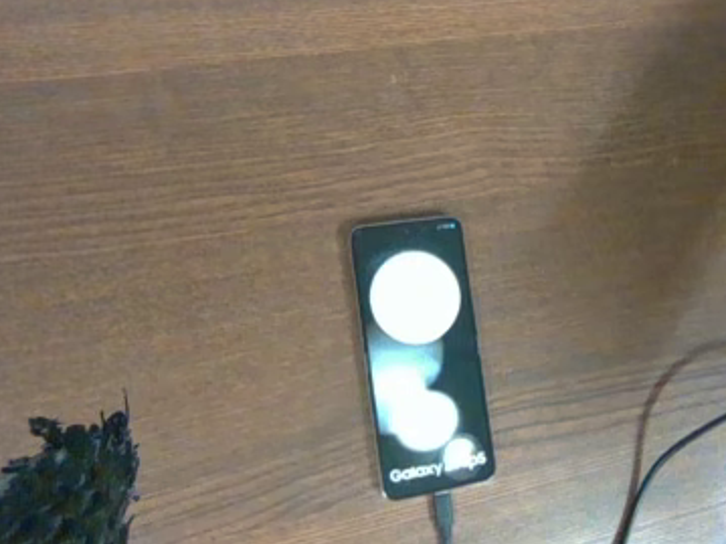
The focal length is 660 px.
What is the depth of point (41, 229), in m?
0.365
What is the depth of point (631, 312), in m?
0.447
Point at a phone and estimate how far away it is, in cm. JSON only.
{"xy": [411, 251], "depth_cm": 40.7}
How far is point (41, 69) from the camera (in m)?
0.375
